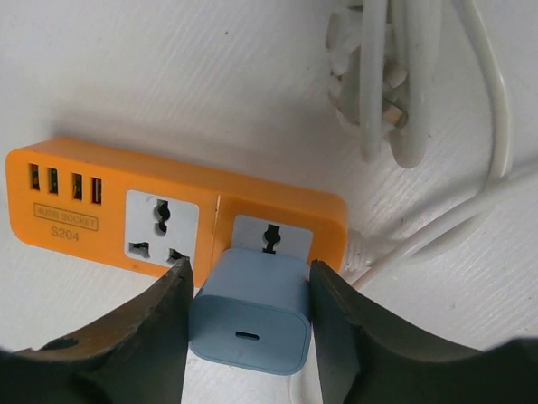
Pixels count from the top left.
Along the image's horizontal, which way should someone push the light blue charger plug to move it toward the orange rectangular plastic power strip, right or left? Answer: Left
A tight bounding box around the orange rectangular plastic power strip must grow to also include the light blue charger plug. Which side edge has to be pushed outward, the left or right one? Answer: Right
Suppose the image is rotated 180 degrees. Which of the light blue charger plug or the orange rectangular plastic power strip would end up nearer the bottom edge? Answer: The orange rectangular plastic power strip
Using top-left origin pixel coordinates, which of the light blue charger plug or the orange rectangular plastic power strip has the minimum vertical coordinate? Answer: The orange rectangular plastic power strip
